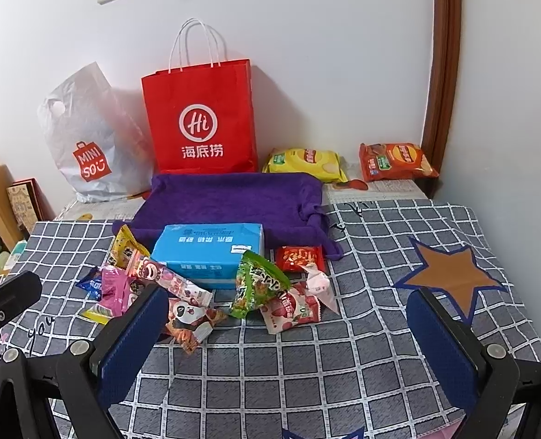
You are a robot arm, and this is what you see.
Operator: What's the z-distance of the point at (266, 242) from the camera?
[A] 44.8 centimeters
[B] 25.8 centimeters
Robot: A
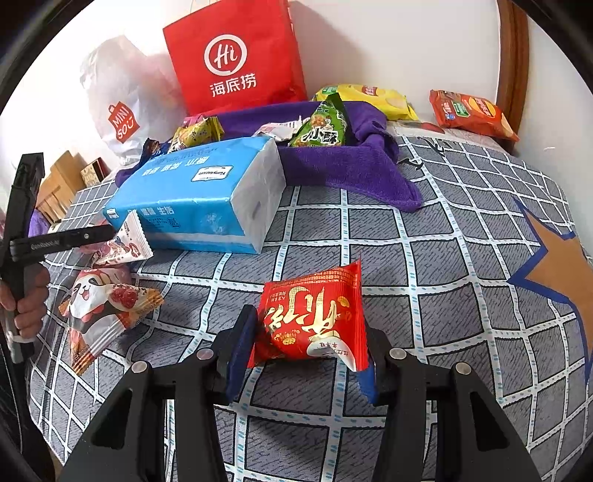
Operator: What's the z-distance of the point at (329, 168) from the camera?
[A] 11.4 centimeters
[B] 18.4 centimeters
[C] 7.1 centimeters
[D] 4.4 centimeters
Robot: B
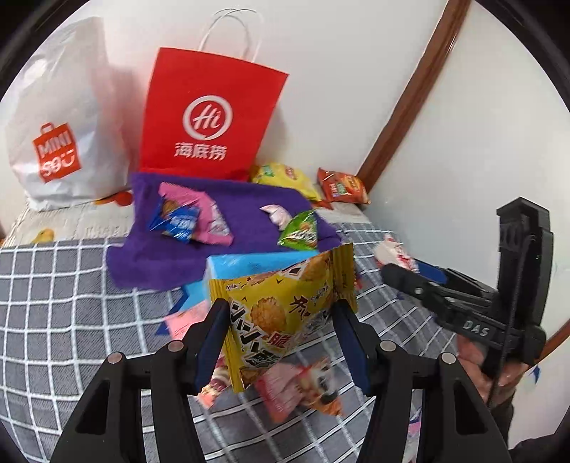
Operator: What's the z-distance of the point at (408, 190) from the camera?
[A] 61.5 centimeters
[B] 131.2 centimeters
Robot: A
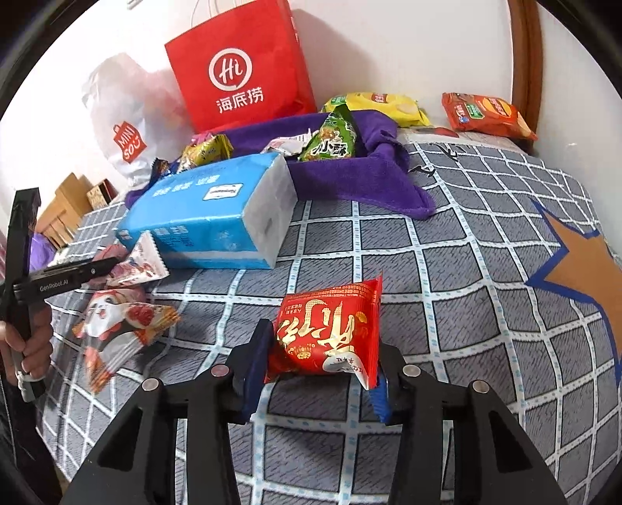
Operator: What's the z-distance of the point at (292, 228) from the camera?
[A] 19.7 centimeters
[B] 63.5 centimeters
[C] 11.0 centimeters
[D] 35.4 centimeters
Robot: A
